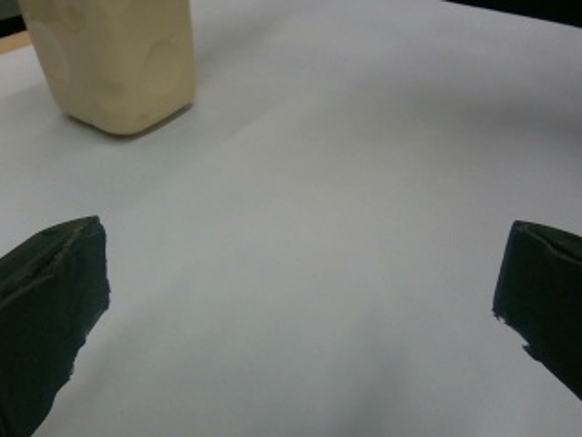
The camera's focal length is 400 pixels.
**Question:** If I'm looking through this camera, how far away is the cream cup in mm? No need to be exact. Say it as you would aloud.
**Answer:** Two hundred twenty millimetres.

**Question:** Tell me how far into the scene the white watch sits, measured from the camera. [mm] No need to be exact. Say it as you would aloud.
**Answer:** Not in the image.

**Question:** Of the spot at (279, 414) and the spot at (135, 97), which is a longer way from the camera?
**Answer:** The spot at (135, 97).

